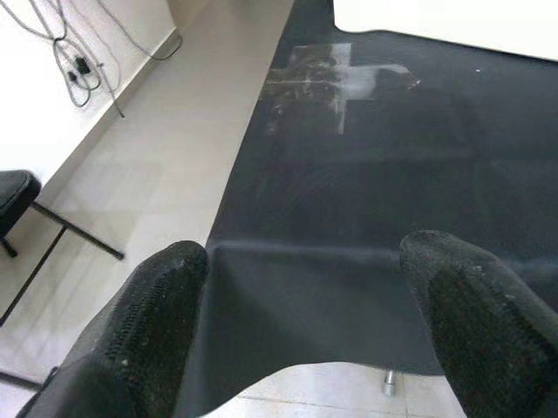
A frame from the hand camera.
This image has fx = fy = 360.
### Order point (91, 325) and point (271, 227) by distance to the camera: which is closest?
point (91, 325)

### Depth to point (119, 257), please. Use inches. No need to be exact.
43

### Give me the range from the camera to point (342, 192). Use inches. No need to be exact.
11

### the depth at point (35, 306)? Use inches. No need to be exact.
40

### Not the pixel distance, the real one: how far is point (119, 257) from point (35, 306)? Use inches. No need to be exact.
10

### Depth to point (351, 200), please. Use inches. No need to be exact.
11

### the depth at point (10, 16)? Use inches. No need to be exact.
43

